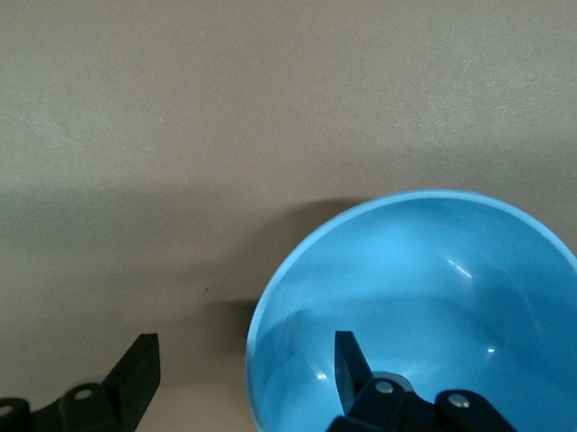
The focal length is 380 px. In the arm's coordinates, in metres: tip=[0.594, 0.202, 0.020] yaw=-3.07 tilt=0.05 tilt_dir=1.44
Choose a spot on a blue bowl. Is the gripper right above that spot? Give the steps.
Blue bowl: pixel (452, 286)
Going straight down, the gripper lands at: (247, 346)
Gap right in the image ~ 0.100 m
Gap up in the image ~ 0.018 m
Image right, in the arm's axes = (cos(yaw), sin(yaw)) = (cos(-3.07), sin(-3.07)) = (-0.997, -0.072)
Image up, in the arm's axes = (-sin(yaw), cos(yaw)) = (0.072, -0.997)
Move = gap right * image right + gap up * image up = 0.100 * (-0.997, -0.072) + 0.018 * (0.072, -0.997) = (-0.098, -0.025) m
Target = tip + move = (0.594, 0.202) + (-0.098, -0.025) = (0.496, 0.177) m
Distance to move = sqrt((-0.098)**2 + (-0.025)**2) = 0.101 m
Lined up (within 0.02 m)? 0.101 >= 0.02, so no
